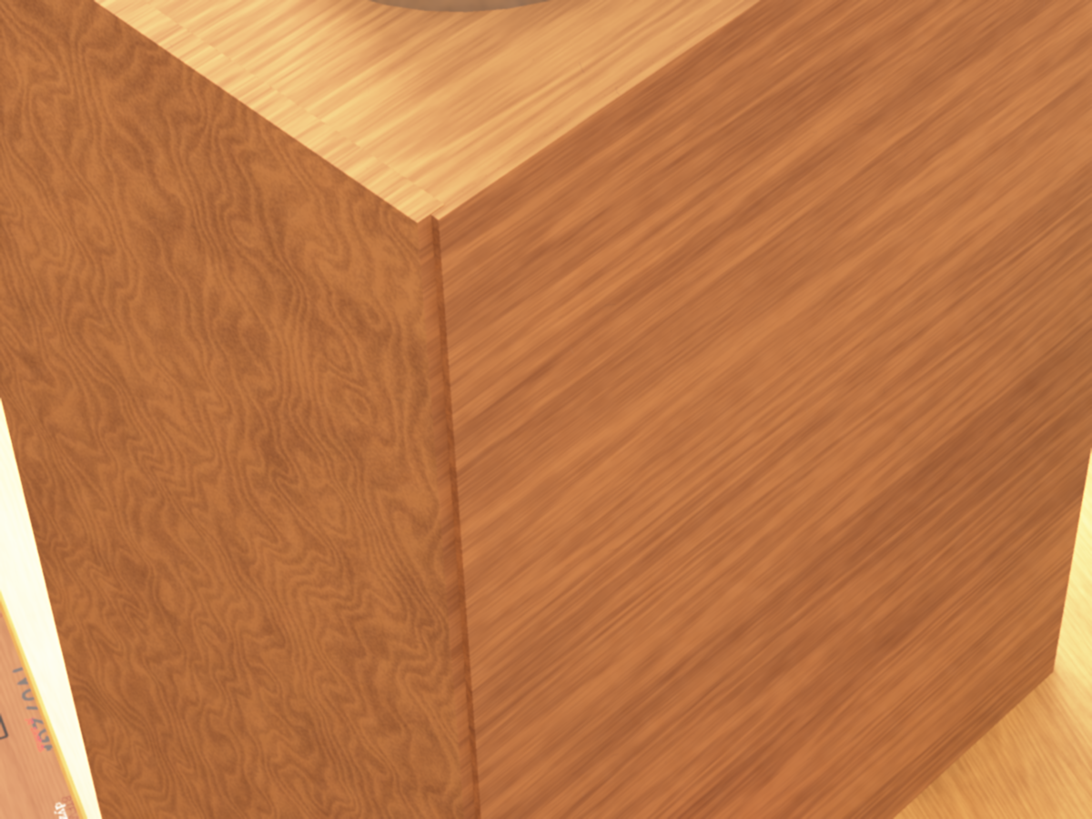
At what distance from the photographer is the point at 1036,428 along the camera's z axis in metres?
1.353

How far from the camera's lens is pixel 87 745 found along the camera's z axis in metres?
1.450

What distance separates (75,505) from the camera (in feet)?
4.166

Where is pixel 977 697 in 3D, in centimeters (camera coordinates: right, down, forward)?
(22.8, 15.2, 148.7)

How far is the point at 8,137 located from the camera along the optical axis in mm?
1100

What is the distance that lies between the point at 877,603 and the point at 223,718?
1.014 ft

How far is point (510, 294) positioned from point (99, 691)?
51.3cm

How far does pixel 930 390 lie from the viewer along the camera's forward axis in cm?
124.3

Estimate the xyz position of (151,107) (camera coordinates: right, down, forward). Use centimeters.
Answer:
(-13.9, -10.6, 99.4)

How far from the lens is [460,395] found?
3.163 feet

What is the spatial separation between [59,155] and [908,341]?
369 mm

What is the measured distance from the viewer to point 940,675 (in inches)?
56.35

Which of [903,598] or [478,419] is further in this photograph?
[903,598]

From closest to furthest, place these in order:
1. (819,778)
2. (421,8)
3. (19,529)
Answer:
(421,8), (819,778), (19,529)

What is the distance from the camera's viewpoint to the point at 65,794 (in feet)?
7.902

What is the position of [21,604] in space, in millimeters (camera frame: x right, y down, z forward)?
(-298, 111, 1604)

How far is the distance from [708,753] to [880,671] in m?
0.136

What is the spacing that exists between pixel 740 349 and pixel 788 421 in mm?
73

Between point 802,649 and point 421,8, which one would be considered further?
point 802,649

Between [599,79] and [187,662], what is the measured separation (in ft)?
1.433

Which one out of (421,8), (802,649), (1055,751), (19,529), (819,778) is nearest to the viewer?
(421,8)

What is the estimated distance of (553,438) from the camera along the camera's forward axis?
1.025 metres
